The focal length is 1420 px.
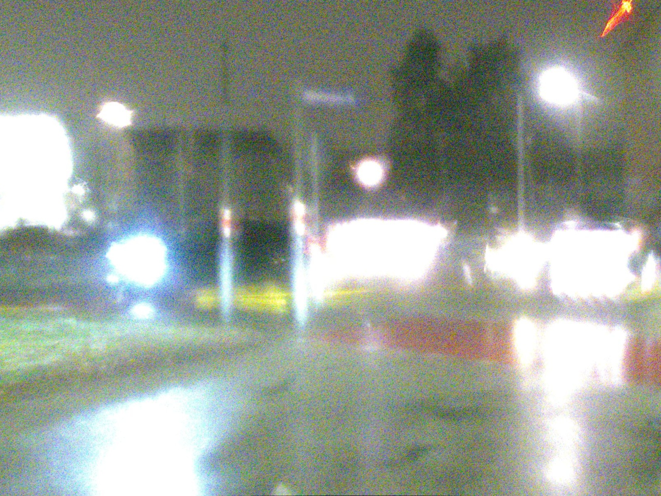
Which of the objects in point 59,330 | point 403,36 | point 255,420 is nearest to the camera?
point 255,420

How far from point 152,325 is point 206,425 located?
8.18 metres

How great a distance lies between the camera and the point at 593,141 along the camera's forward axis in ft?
95.7

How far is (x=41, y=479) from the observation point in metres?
8.34

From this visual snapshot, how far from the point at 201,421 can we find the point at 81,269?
23.5 metres

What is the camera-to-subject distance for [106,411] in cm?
1160

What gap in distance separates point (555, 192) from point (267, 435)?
20752 millimetres

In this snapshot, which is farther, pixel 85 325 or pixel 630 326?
pixel 630 326

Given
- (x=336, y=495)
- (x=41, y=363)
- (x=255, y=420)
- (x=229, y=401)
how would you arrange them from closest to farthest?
(x=336, y=495) < (x=255, y=420) < (x=229, y=401) < (x=41, y=363)

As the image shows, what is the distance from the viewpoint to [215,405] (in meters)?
11.7

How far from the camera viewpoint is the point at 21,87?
13.1 meters

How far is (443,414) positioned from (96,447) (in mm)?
3026

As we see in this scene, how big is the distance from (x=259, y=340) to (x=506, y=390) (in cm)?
527

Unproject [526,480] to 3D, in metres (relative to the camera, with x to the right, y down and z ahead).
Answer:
(1.16, 1.37, 8.38)

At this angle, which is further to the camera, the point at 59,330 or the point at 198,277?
the point at 198,277

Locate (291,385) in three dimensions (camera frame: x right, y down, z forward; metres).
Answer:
(-0.36, 1.26, 13.07)

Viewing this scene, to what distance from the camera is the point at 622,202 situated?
2906 centimetres

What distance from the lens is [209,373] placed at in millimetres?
14077

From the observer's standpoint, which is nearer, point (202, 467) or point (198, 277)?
point (202, 467)

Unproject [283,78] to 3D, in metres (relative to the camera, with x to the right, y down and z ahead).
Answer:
(-0.71, -2.53, 21.25)

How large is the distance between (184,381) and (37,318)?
7.13m

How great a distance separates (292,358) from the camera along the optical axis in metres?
15.5

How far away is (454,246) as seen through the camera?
64.6m
